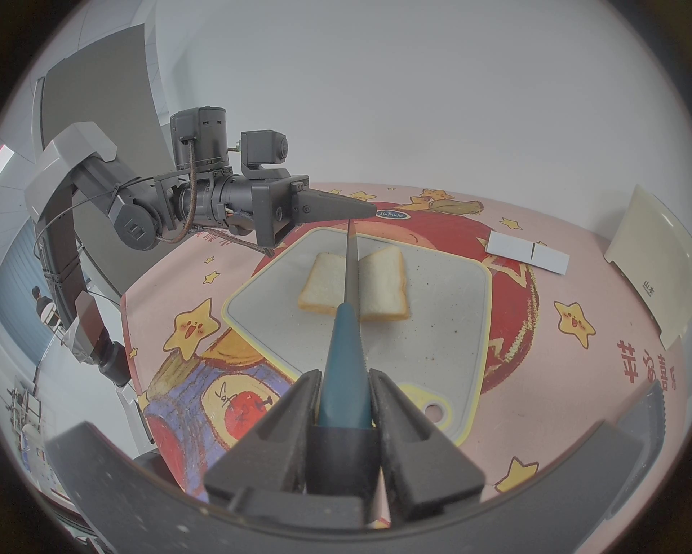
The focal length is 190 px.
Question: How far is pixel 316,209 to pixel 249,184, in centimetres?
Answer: Looks like 6.3 cm.

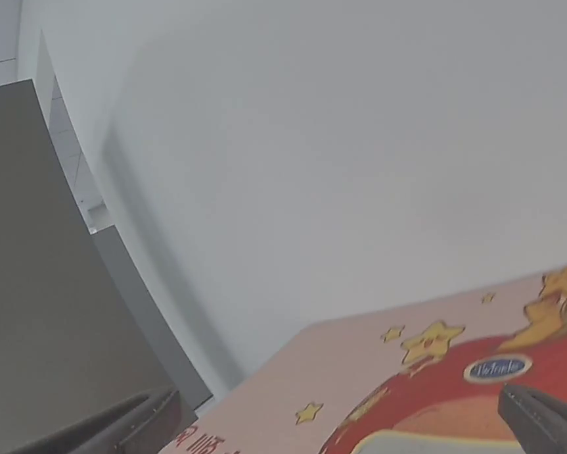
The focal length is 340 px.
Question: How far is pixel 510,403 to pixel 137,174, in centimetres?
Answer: Looks like 112.1 cm.

